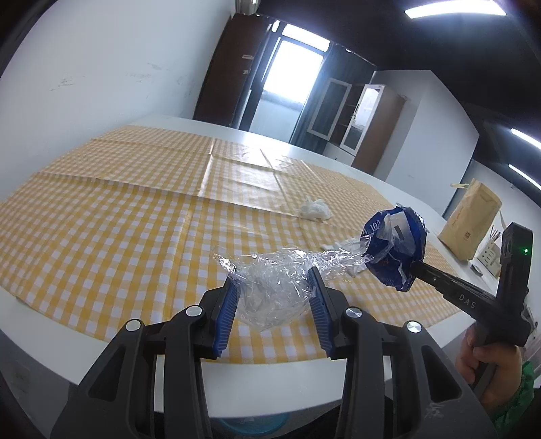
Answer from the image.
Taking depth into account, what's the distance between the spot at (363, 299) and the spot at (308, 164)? The estimated distance from the spot at (308, 164) to the spot at (363, 299) is 26.6 inches.
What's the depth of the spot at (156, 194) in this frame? In this image, the depth of the spot at (156, 194) is roughly 11.6 inches.
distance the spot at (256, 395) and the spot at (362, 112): The distance separating the spot at (256, 395) and the spot at (362, 112) is roughly 115.7 inches.
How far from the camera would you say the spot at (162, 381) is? The depth at the spot at (162, 381) is 3.7 inches.
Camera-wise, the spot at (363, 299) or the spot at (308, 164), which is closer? Measured from the camera, the closer of the spot at (363, 299) and the spot at (308, 164) is the spot at (363, 299).
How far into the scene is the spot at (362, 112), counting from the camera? Seen from the camera, the spot at (362, 112) lies at a depth of 89.4 inches.
